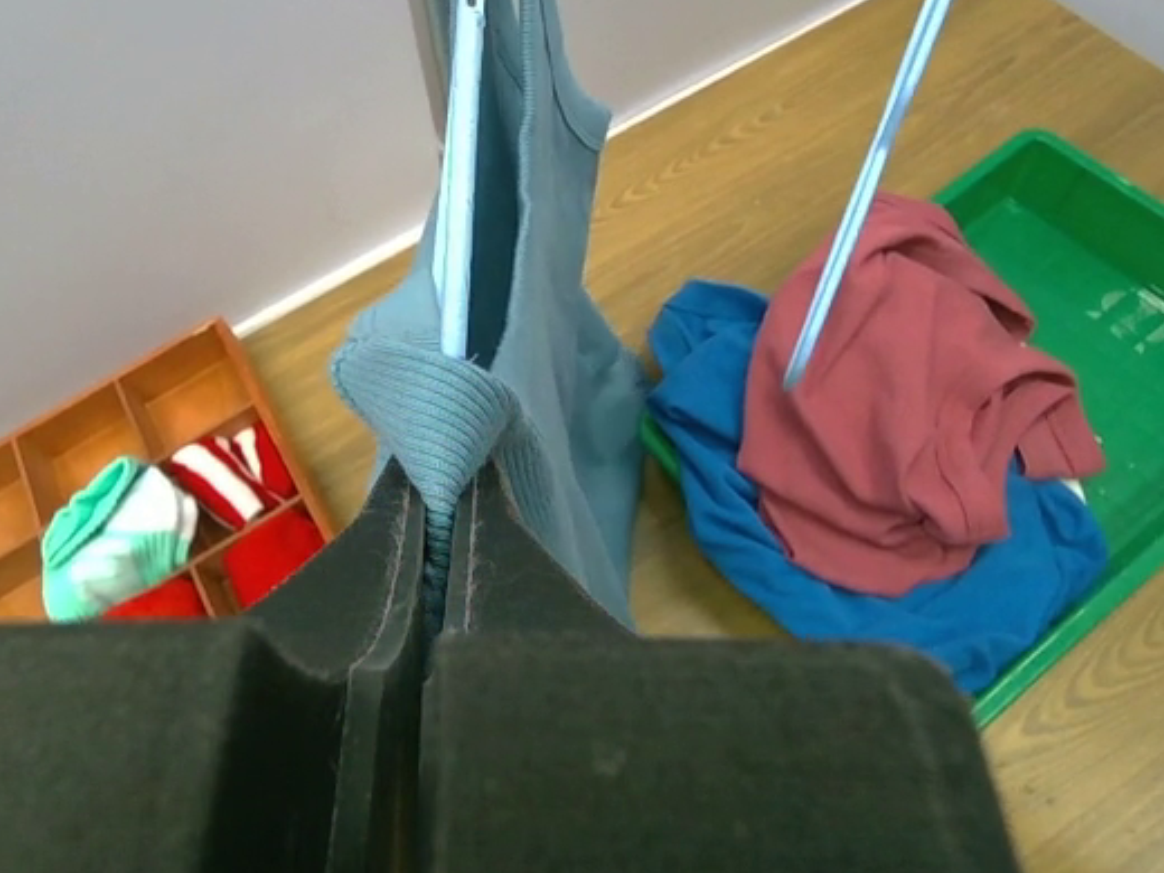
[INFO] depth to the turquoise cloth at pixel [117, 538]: 54.8 centimetres
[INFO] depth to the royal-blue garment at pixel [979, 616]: 47.2 centimetres
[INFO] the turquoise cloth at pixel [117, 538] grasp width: 10.3 centimetres
